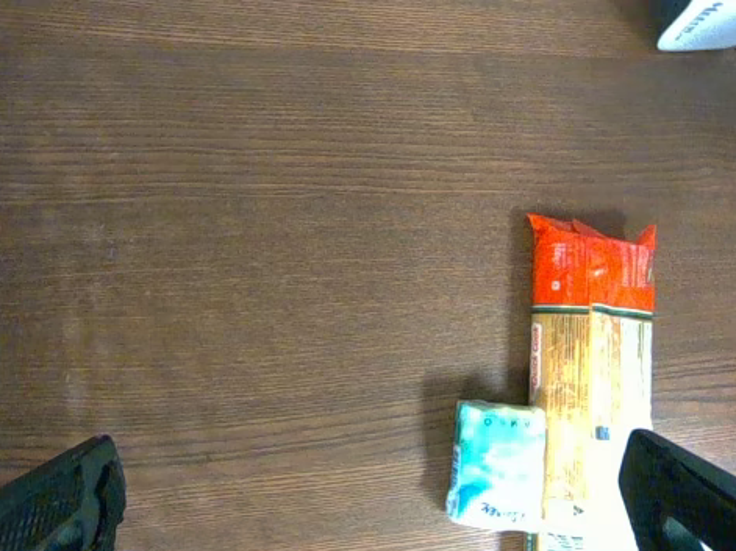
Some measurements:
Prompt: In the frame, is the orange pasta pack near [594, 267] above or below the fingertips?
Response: above

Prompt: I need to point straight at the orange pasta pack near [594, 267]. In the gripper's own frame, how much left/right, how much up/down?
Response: right 14.4 cm and down 6.6 cm

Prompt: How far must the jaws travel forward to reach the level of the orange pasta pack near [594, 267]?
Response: 23.3 cm

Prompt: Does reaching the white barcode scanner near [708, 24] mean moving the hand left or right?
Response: right

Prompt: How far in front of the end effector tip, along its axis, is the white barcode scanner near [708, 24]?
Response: 34.8 cm

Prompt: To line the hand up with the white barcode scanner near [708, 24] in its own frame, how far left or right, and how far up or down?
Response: right 24.6 cm and up 8.1 cm

